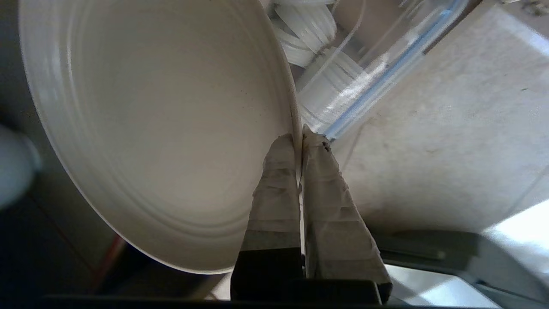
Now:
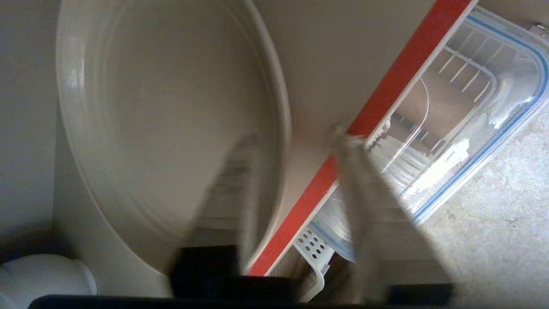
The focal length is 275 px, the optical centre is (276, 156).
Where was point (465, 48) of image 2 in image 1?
out of view
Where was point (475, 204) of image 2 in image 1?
[406, 135]
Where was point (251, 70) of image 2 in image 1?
out of view
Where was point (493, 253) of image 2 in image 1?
[413, 178]
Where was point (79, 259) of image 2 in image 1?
[22, 131]
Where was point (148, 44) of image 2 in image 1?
out of view
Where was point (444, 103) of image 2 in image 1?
[378, 12]
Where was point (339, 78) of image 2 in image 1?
out of view
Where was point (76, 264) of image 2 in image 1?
[19, 137]
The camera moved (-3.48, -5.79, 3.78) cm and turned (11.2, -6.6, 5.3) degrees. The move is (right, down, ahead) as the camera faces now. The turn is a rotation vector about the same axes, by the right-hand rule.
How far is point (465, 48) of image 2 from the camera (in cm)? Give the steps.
Same point in image 1: out of view, so can't triangulate
Depth ≈ 25.3 cm
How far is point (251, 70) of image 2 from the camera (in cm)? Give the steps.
Same point in image 1: out of view, so can't triangulate
Depth ≈ 14.1 cm
